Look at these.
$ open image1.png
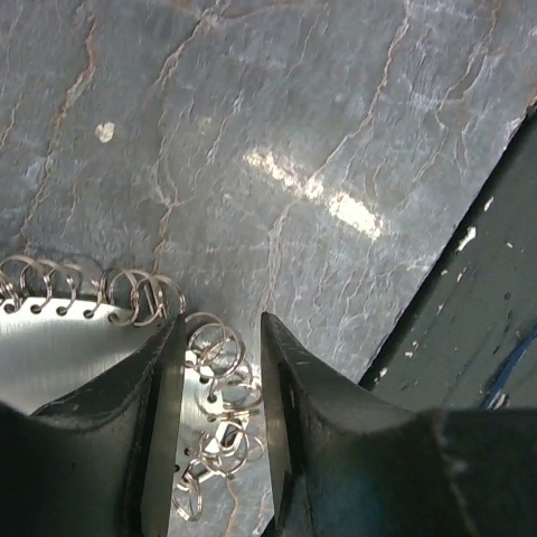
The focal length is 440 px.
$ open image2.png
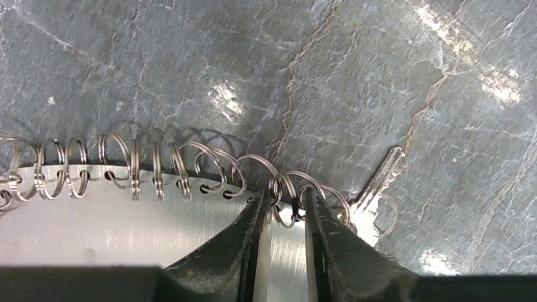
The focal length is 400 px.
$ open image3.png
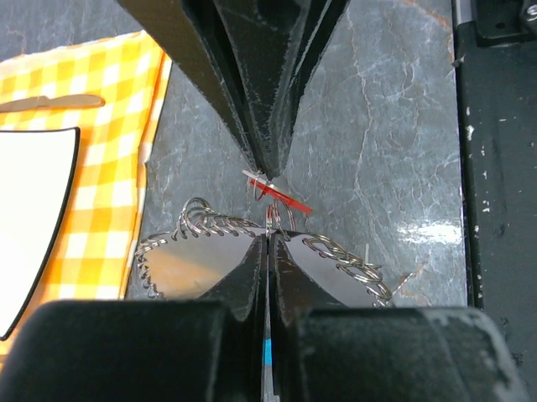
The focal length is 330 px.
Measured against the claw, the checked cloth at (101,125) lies left.
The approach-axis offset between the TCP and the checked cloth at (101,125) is 218 mm.
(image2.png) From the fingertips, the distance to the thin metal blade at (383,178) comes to 39 mm.
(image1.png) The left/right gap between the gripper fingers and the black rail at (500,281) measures 131 mm right.
